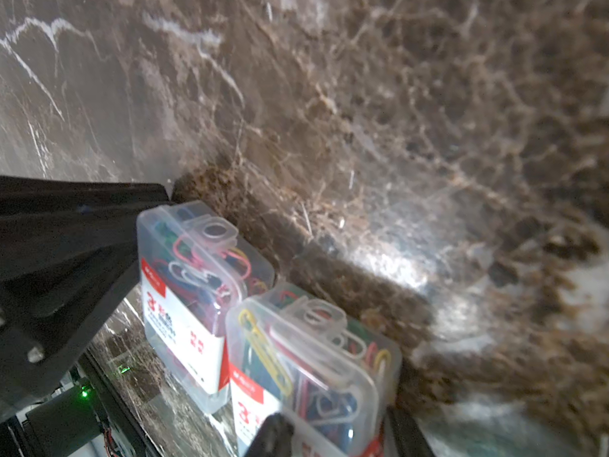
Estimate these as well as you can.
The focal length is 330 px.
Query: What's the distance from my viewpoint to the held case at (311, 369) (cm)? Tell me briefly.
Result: It's roughly 8.6 centimetres from the lens.
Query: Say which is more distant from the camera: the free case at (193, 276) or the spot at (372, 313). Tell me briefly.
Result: The more distant is the free case at (193, 276).
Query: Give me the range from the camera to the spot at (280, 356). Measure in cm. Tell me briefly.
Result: Roughly 9.2 centimetres from the viewpoint.
